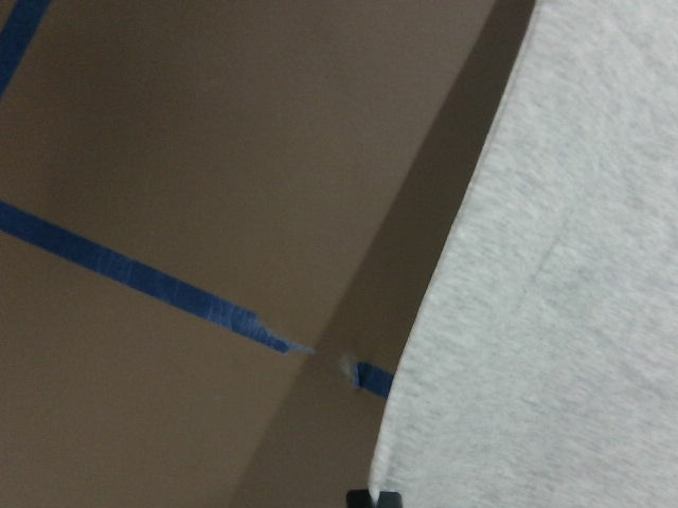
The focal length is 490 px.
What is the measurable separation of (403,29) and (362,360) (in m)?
0.135

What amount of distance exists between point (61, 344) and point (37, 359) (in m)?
0.010

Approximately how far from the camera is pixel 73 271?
0.607 feet

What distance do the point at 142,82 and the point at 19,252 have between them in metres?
0.078

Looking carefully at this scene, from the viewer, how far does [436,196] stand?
0.665ft

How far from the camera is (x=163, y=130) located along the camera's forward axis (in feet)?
0.615

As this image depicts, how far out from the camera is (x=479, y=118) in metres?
0.204

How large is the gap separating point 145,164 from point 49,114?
0.038m

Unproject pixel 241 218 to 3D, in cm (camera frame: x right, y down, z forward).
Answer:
(-3.9, -1.5, 19.3)

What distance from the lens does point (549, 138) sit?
8.00 inches

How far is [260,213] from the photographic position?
0.194 m

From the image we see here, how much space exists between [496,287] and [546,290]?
22mm

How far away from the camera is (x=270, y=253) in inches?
7.67

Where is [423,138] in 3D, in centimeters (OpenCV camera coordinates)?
(3.4, -4.9, 20.1)

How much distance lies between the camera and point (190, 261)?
0.191m

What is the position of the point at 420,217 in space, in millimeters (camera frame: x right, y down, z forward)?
(33, -16, 202)

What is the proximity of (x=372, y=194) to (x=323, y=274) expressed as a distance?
0.038 metres

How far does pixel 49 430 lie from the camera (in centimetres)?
18.6
